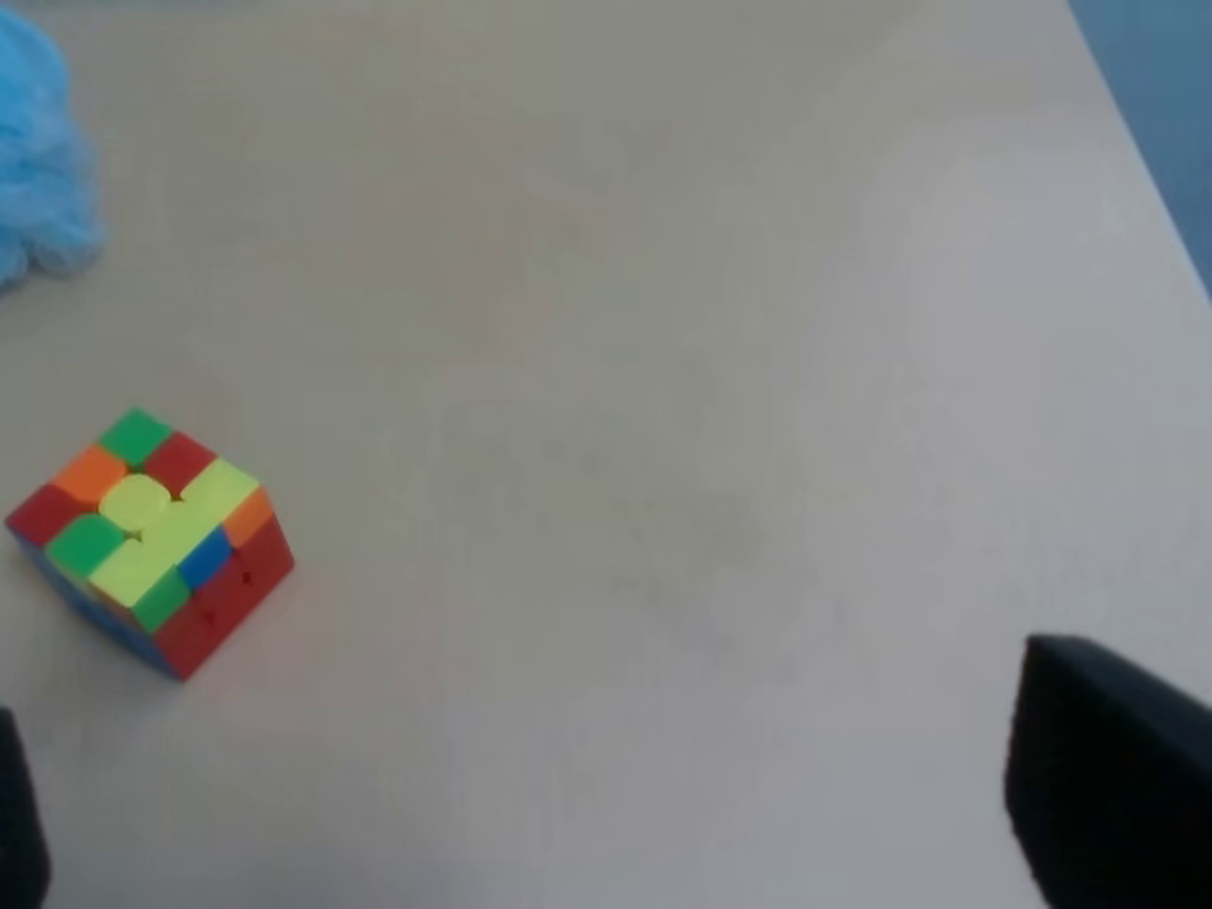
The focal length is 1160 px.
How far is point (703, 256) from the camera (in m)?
0.498
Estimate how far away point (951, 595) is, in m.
0.408
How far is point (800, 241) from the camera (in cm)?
50.4
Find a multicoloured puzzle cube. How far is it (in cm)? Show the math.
Pixel: (154, 534)
Edge pixels: (78, 458), (242, 621)
Apparent span = sqrt((242 - 78)^2 + (621 - 458)^2) = 231 px
Actual span: about 7.3 cm
Distance = focal length * actual span / apparent span = 1160 * 7.3 / 231 = 36.7 cm
